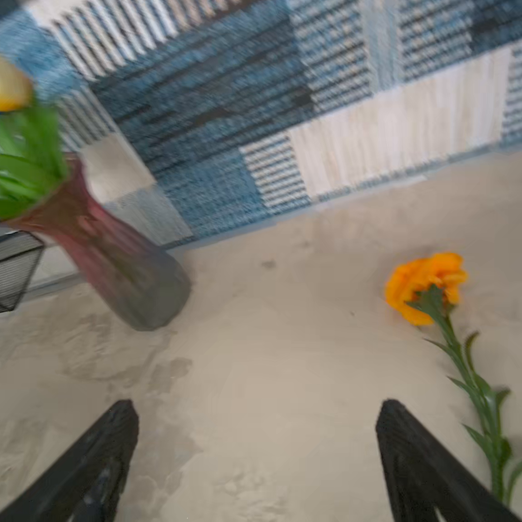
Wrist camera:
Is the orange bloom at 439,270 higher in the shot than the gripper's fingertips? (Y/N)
Y
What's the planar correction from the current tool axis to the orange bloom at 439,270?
0.158 m right / 0.050 m down
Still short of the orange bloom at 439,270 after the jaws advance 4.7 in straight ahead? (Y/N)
Y
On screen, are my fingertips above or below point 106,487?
above
